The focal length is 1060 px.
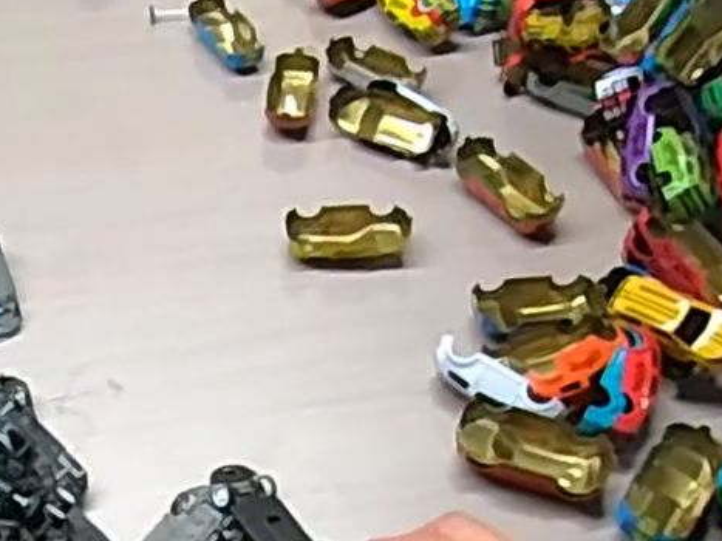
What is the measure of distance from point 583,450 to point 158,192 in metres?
0.260

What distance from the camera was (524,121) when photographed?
0.658m

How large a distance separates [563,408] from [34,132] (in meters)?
0.339

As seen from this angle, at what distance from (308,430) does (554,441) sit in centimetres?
10.9

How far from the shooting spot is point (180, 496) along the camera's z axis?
0.433 meters

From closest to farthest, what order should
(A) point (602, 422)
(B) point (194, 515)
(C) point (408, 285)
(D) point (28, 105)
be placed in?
(B) point (194, 515), (A) point (602, 422), (C) point (408, 285), (D) point (28, 105)

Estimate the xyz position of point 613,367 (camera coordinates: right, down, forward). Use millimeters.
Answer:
(112, 44, 493)

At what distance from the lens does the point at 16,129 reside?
607mm

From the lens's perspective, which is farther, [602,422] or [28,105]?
[28,105]

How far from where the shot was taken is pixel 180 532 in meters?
0.424

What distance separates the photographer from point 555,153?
2.088 feet

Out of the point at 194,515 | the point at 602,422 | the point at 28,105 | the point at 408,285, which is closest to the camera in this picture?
the point at 194,515

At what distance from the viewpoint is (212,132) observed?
2.034 feet

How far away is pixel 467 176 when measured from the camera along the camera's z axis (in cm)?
60.7

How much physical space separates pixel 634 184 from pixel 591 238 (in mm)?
43

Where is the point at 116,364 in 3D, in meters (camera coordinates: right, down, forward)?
(-0.117, 0.045, 0.497)

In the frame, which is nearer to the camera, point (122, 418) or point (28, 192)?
point (122, 418)

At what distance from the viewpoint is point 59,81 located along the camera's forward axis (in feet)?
2.124

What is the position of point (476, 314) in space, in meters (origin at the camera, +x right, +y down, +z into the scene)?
(0.056, 0.022, 0.529)

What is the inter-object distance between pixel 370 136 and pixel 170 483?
0.262m

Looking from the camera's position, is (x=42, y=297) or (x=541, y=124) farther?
(x=541, y=124)

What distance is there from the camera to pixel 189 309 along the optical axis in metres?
0.524

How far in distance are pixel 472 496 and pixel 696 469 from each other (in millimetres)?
99
